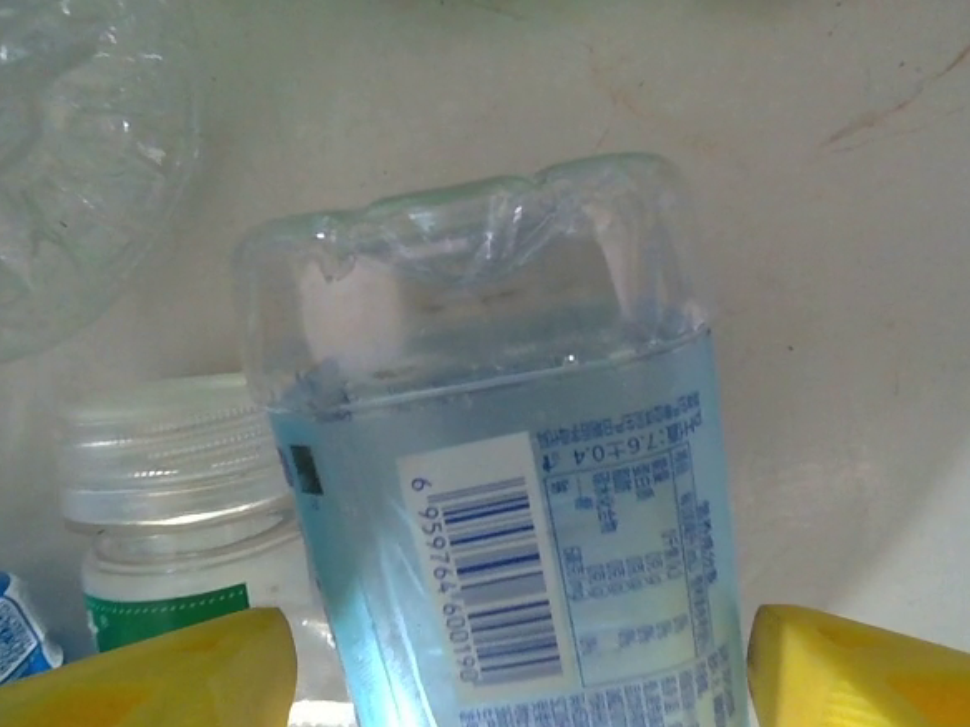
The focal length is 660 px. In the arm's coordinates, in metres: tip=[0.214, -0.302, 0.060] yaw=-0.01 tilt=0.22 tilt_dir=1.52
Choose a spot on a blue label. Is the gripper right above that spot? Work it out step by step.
Blue label: pixel (492, 498)
Going straight down, the gripper lands at: (520, 640)
Error right in the picture ≈ -0.002 m
Error up in the picture ≈ 0.029 m
Picture right, in the arm's axes = (cos(yaw), sin(yaw)) = (cos(-0.01), sin(-0.01)) = (1.000, -0.010)
Picture up, in the arm's axes = (-sin(yaw), cos(yaw)) = (0.010, 1.000)
Move = error right * picture right + error up * picture up = -0.002 * (1.000, -0.010) + 0.029 * (0.010, 1.000) = (-0.002, 0.029) m
New position = tip + move = (0.214, -0.302) + (-0.002, 0.029) = (0.212, -0.273) m
Length of the move = sqrt((-0.002)^2 + 0.029^2) = 0.029 m
Lined up (within 0.02 m)? 0.029 >= 0.02, so no
